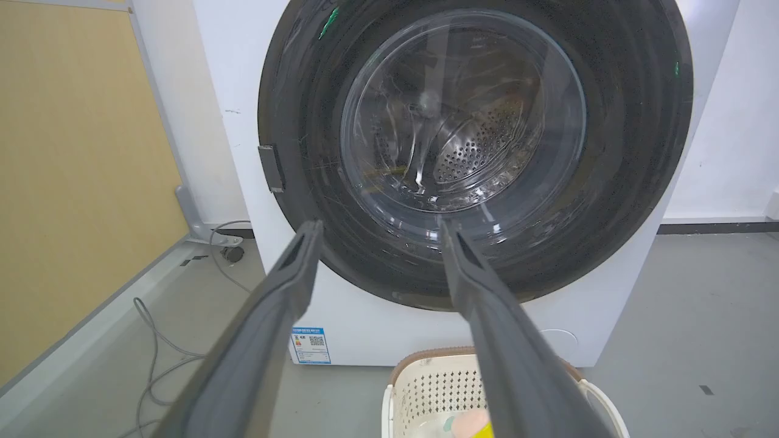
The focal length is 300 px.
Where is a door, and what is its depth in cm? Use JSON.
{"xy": [621, 152], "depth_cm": 33.4}
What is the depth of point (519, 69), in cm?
35.3
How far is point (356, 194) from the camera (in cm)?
43.7
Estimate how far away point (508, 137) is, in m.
0.410
